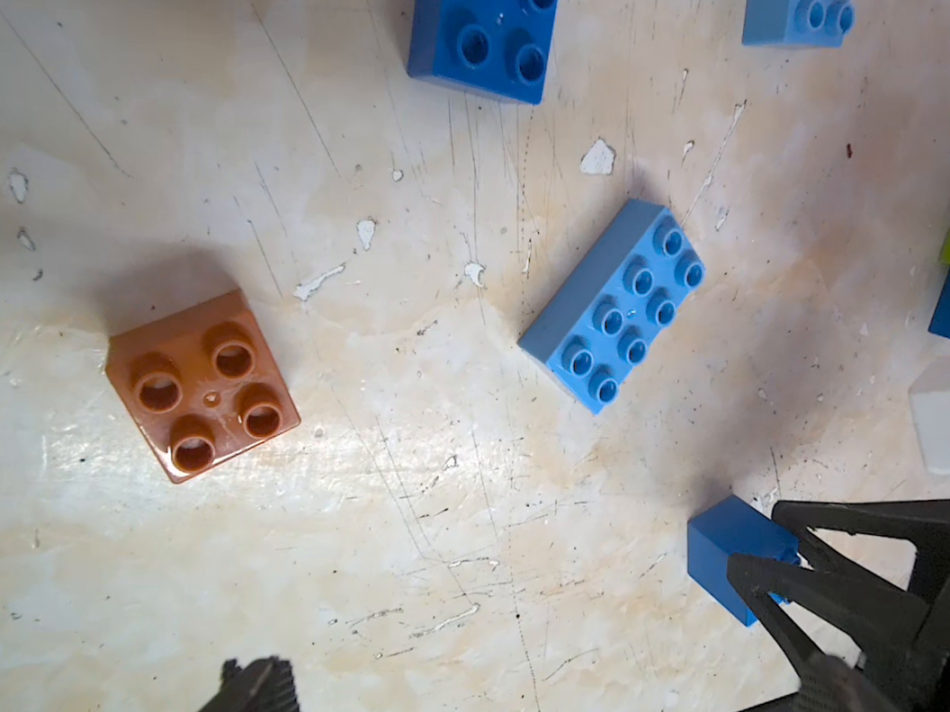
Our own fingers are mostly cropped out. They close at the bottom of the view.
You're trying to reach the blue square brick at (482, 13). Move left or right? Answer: left
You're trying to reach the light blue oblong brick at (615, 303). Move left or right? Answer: right
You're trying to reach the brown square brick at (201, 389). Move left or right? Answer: left
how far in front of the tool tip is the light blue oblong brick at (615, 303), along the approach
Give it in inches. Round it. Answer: about 5 inches
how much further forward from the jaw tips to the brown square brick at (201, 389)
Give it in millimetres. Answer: about 59 millimetres
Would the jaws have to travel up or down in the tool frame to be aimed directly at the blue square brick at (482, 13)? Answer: up
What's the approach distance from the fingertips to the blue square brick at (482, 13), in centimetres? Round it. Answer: about 10 centimetres
